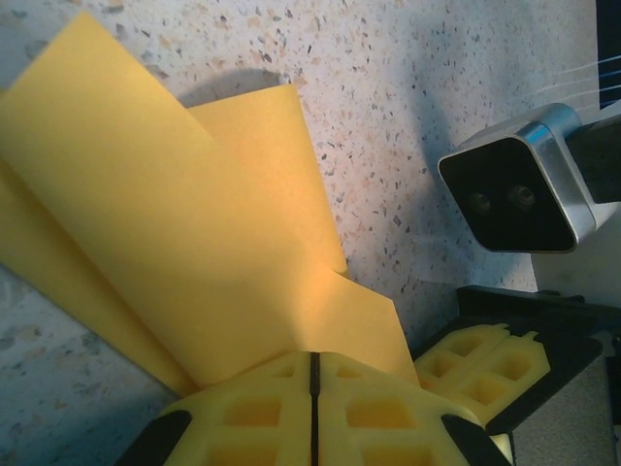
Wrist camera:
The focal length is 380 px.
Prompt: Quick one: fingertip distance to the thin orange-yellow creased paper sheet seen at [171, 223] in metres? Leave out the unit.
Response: 0.051

